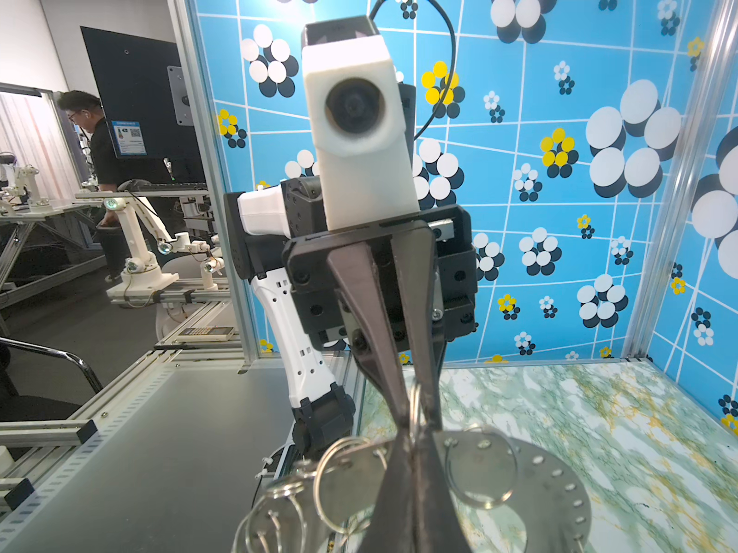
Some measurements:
**Question:** Camera-to-point at x=713, y=105 range?
[A] 54 cm [B] 32 cm [C] 12 cm [D] 19 cm
**Answer:** [A] 54 cm

**Question:** The point at x=240, y=536 vs the point at x=327, y=376, which is nearer the lens?
[A] the point at x=327, y=376 [B] the point at x=240, y=536
**Answer:** [B] the point at x=240, y=536

**Question:** Depth-wise, the point at x=640, y=342 or the point at x=371, y=236: which comes first?
[A] the point at x=371, y=236 [B] the point at x=640, y=342
**Answer:** [A] the point at x=371, y=236

**Question:** At what distance from the camera does the point at x=516, y=256 appear?
[A] 71 cm [B] 102 cm
**Answer:** [A] 71 cm

**Question:** Please tell me the depth of the point at x=263, y=144 as seen from the camera.
[A] 238 cm [B] 66 cm [C] 452 cm [D] 125 cm
**Answer:** [B] 66 cm

**Question:** What distance is there between the point at x=516, y=256 and the point at x=240, y=536?
[A] 32 cm [B] 73 cm [C] 48 cm
**Answer:** [B] 73 cm

**Question:** What's the distance between the point at x=371, y=236 and the point at x=713, y=105?
[A] 49 cm [B] 84 cm
**Answer:** [B] 84 cm

